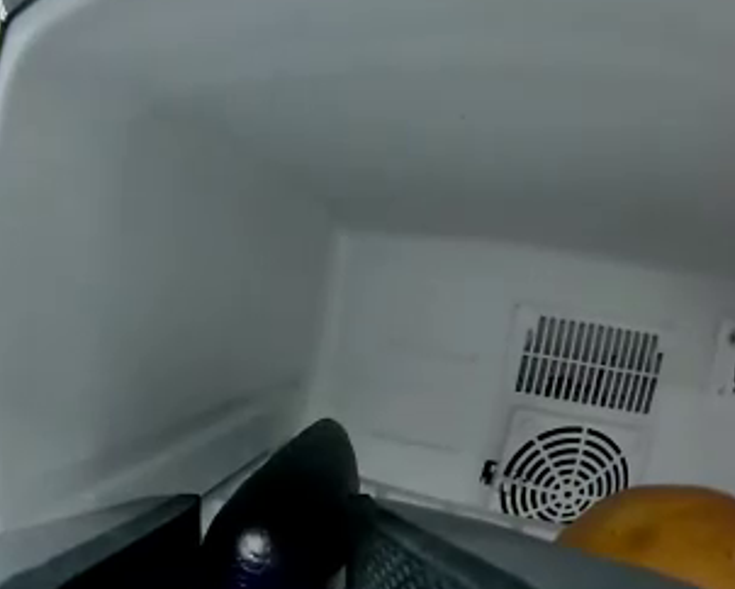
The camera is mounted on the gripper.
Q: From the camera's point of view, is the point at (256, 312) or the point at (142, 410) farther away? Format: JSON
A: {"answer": "point at (256, 312)"}
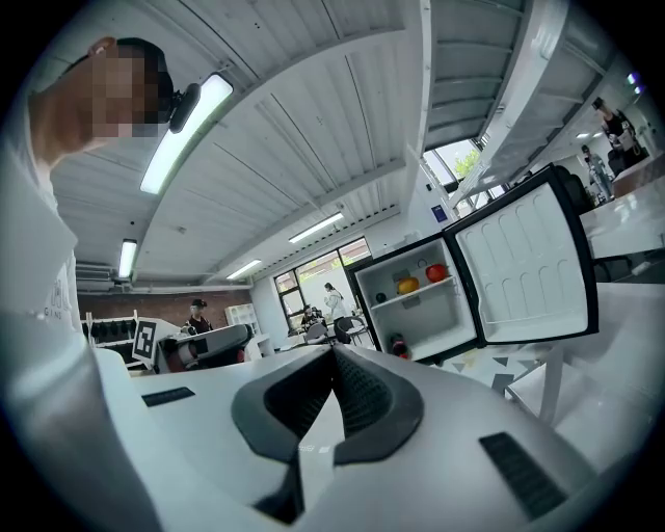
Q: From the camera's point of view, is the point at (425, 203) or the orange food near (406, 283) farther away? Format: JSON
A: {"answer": "point at (425, 203)"}
